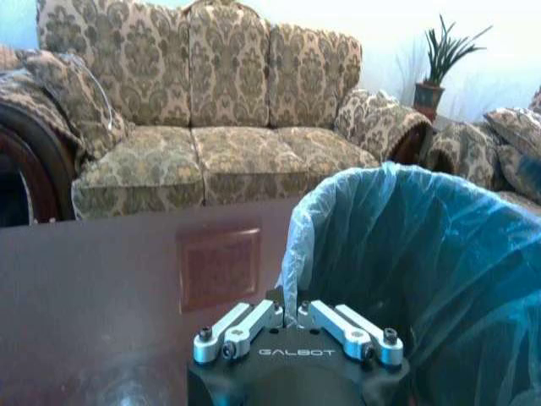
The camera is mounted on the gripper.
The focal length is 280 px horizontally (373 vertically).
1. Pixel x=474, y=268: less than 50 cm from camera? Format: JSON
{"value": true}
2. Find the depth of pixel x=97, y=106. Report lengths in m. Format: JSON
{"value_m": 1.241}
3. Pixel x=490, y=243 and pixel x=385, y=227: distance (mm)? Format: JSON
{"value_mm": 93}
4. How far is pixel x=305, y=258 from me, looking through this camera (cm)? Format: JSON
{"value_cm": 23.0}
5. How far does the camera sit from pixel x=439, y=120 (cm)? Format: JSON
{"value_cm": 267.5}
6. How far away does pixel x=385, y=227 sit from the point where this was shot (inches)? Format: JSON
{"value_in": 11.8}
